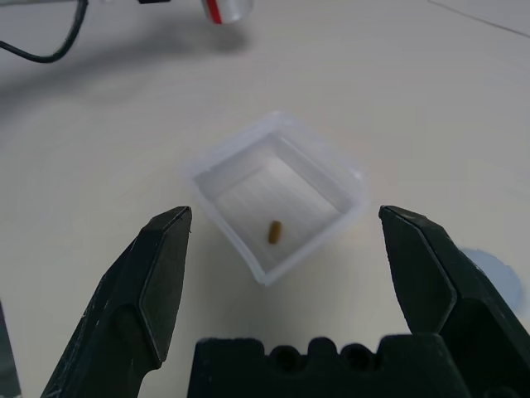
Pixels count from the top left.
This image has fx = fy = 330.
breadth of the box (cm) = 14
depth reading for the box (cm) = 31
